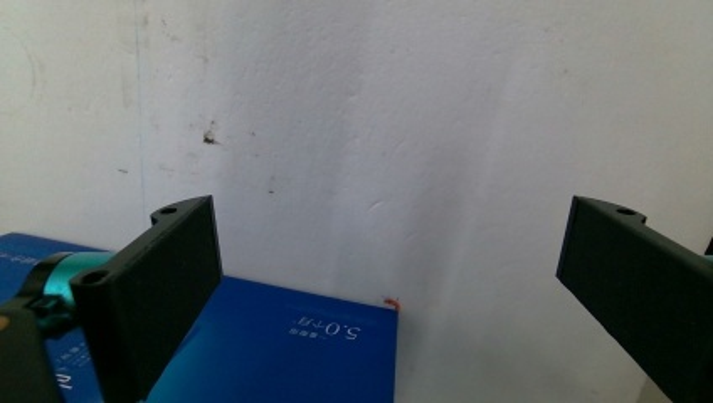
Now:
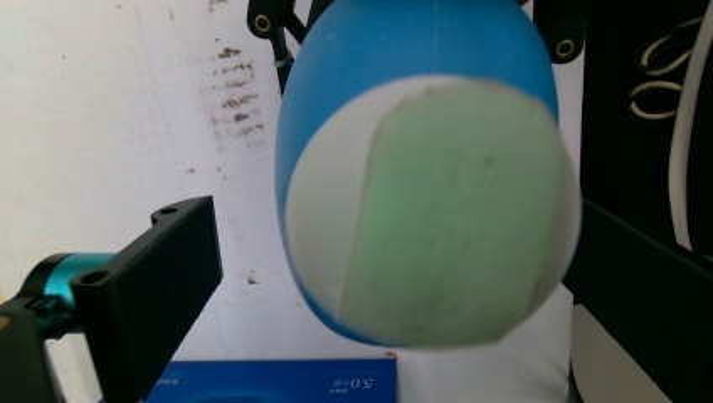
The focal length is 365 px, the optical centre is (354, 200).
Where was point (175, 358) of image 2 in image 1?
[69, 239]
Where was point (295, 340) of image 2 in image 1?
[253, 248]
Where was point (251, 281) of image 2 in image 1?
[208, 139]
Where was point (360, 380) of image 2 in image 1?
[341, 326]
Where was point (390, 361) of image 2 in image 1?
[390, 312]
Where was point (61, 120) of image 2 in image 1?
out of view
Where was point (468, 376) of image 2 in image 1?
[496, 361]
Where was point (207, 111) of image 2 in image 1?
out of view
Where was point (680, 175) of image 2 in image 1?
out of view
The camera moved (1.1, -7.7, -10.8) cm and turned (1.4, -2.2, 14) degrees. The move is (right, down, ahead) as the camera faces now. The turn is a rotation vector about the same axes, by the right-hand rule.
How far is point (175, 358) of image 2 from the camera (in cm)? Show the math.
In image 1: (69, 239)
Lens distortion: small
With the camera's turn undone = (69, 239) rotated by (-1.4, 2.2, -14) degrees = (108, 311)
Parallax in x = 108 - 175 = -67 px
Pixels from centre = 108 - 354 = -246 px
Depth = (focal length · move right - pixels from centre · move ahead) / parallax = (365 · 1.1 - (-246) · (-10.8)) / (-67) = (401.5 - 2656.8) / (-67) = -2255.3 / (-67) = 33.7 cm
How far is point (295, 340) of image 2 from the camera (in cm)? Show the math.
In image 1: (253, 248)
Lens distortion: small
With the camera's turn undone = (253, 248) rotated by (-1.4, 2.2, -14) degrees = (283, 278)
Parallax in y = 278 - 340 = -62 px
Pixels from centre = 278 - 200 = 78 px
Depth = (focal length · move down - pixels from centre · move ahead) / parallax = (365 · (-7.7) - 78 · (-10.8)) / (-62) = (-2810.5 - (-842.4)) / (-62) = -1968.1 / (-62) = 31.7 cm
